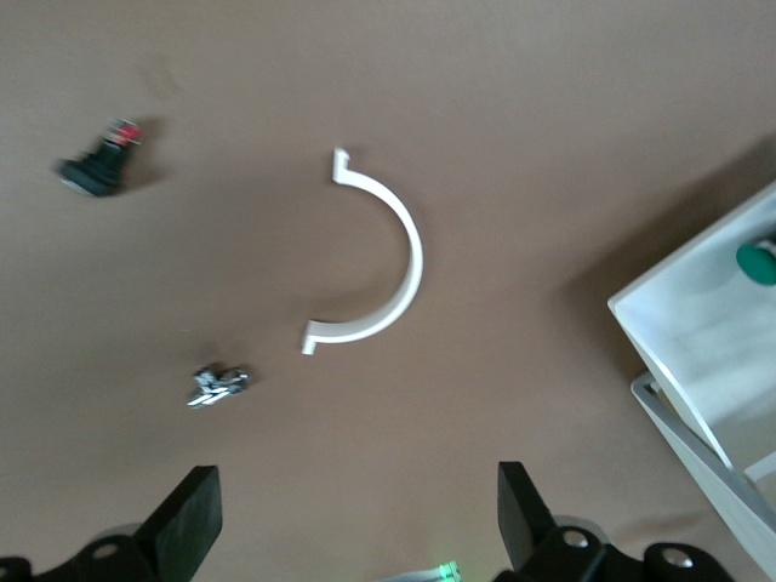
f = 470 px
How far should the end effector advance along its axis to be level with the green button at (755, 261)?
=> Approx. 23.6 cm
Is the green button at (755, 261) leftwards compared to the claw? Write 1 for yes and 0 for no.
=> 0
